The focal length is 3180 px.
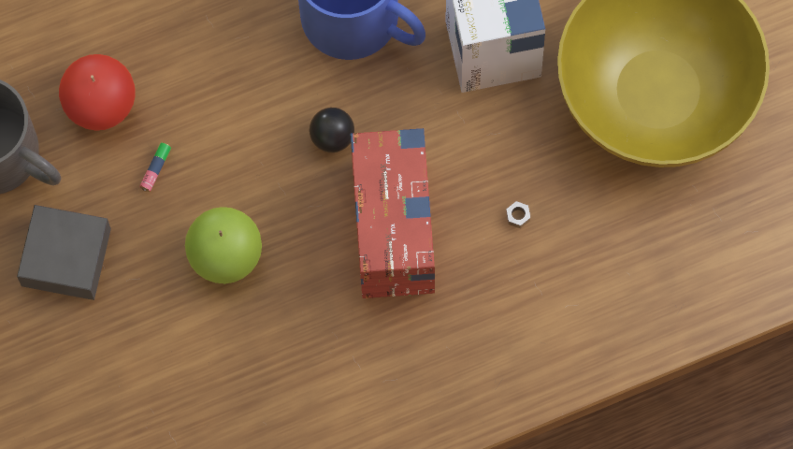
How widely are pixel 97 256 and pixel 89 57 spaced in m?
0.177

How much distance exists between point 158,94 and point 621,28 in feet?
1.356

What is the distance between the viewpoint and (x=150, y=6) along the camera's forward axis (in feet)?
9.317

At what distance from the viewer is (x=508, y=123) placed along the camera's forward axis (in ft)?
9.196

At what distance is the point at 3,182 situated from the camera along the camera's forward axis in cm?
276.5

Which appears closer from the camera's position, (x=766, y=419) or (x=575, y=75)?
(x=575, y=75)

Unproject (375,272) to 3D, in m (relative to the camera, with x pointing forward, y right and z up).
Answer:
(2.683, -0.018, -0.041)

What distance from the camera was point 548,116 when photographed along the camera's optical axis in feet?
9.201

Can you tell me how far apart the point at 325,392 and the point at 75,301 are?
23.3 cm

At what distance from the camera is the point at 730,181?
9.137ft

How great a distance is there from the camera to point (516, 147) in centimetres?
279.7

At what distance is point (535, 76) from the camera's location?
110.61 inches

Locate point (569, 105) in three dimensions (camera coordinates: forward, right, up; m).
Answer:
(2.733, 0.149, 0.102)

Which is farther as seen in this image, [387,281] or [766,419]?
[766,419]

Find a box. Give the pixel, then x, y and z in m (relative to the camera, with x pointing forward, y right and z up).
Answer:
[496, 41], at (2.704, 0.085, 0.155)

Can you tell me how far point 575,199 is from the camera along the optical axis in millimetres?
2782

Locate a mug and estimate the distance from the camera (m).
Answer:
(20, 144), 2.720 m

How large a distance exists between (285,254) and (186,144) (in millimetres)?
135
